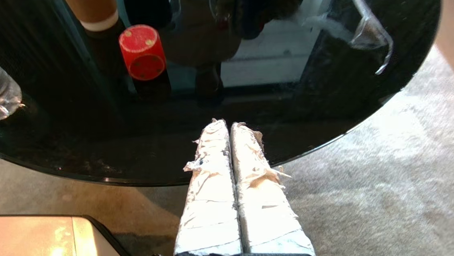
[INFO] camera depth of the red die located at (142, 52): 292 millimetres
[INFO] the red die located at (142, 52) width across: 47 millimetres
